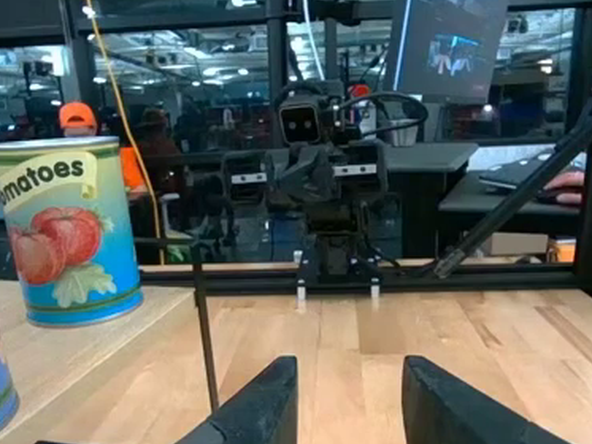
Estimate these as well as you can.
The real-world length of the can at x=61, y=187 comes to approximately 4 inches.
